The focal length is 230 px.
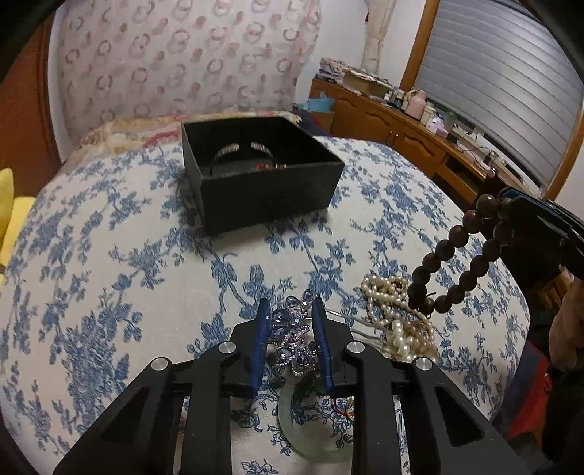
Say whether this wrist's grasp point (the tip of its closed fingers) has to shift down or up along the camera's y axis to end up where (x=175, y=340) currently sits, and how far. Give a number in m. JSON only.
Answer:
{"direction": "down", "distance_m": 0.023}

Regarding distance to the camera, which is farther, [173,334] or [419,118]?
[419,118]

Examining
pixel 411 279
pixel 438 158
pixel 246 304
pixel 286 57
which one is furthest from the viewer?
pixel 286 57

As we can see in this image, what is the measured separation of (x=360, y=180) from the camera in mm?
292

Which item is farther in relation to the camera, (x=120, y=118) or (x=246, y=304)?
(x=120, y=118)

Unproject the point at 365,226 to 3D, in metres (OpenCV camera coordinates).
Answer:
(0.077, -0.023, 0.226)

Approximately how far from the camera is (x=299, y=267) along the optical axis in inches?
6.92

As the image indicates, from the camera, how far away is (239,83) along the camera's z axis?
1.541 metres

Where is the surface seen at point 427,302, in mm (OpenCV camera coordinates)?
(96, 38, 134)

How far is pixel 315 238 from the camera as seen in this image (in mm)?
200

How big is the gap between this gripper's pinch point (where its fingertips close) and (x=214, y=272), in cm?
6.5

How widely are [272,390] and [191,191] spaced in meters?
0.187

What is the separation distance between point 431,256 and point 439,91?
195.8 cm

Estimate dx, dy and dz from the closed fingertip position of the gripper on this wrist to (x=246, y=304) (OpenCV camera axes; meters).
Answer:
(-0.030, 0.003, 0.016)

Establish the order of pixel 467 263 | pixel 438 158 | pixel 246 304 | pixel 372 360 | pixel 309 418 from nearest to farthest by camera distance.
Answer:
pixel 372 360 → pixel 309 418 → pixel 246 304 → pixel 467 263 → pixel 438 158

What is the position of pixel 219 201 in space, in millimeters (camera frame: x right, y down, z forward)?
(-52, -34, 154)

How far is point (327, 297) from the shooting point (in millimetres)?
163

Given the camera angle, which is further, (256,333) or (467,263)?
(467,263)

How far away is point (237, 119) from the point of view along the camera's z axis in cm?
22.5

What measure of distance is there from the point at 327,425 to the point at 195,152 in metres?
0.282

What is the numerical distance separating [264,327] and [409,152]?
1.491 metres

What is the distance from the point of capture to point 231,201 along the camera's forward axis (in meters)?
0.161

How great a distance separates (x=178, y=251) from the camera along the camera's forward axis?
16.1 centimetres

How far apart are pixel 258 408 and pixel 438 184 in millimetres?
1465

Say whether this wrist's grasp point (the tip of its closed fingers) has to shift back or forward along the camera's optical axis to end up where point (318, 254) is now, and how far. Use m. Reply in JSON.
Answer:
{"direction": "forward", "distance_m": 0.058}

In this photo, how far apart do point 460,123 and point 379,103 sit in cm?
66.5

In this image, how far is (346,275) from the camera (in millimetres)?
180
